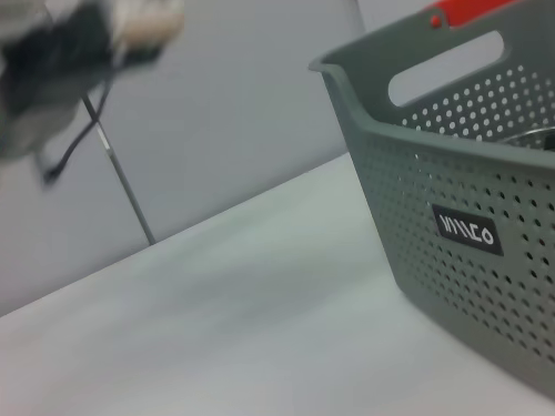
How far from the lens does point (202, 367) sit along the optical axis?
0.550m

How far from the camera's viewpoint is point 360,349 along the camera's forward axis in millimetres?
493

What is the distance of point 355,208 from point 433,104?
217mm

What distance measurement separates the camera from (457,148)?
330 mm

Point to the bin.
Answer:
[500,209]

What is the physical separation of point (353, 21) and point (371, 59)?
1.397 feet

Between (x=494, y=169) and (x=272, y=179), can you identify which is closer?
(x=494, y=169)

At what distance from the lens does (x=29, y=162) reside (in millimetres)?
826

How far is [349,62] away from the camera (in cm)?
50.2

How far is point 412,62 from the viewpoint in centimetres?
52.9

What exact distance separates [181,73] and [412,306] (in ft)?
1.558

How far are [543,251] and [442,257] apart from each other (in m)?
0.102

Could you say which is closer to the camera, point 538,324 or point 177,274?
point 538,324

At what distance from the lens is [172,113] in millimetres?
866

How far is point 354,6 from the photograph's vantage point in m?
0.908

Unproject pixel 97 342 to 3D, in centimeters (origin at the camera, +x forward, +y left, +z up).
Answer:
(66.8, 18.0, -13.4)

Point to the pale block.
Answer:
(154, 19)

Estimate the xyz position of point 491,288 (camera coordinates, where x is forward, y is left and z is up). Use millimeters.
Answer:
(377, -118, -45)

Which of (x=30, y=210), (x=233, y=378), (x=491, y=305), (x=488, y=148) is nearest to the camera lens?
(x=488, y=148)
